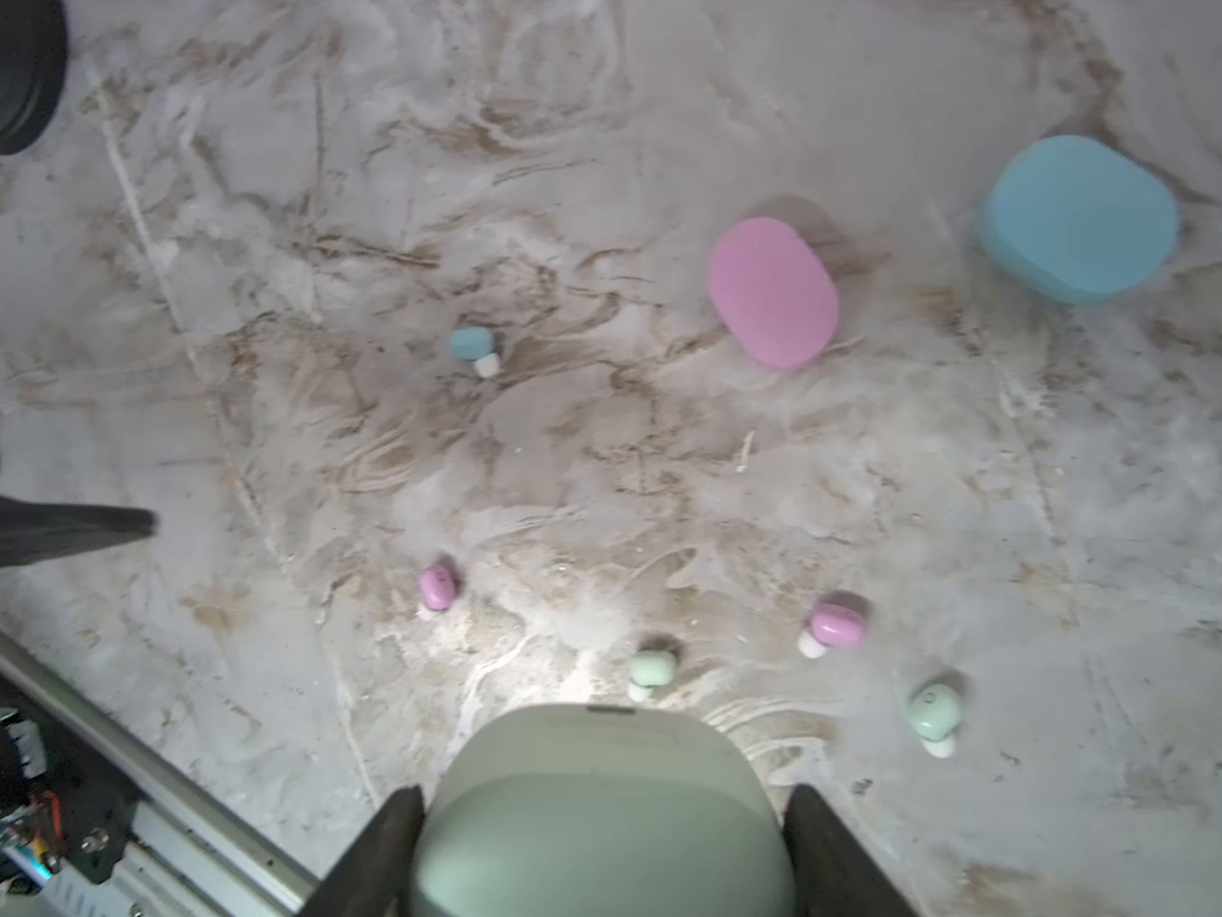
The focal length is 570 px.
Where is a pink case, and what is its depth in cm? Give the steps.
Location: (773, 291)
Edges: (727, 230), (820, 354)
Span in pixels = sqrt((820 - 727)**2 + (354 - 230)**2) = 155 px
True span ~ 6.0 cm
Distance from the camera = focal length * true span / span in pixels = 570 * 6.0 / 155 = 22.1 cm
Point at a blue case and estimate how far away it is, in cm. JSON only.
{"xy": [1080, 221], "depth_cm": 19.9}
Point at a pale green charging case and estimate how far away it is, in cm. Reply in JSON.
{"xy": [599, 852], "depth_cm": 8.4}
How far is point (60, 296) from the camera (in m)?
0.37
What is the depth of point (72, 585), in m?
0.38
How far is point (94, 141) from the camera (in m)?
0.36
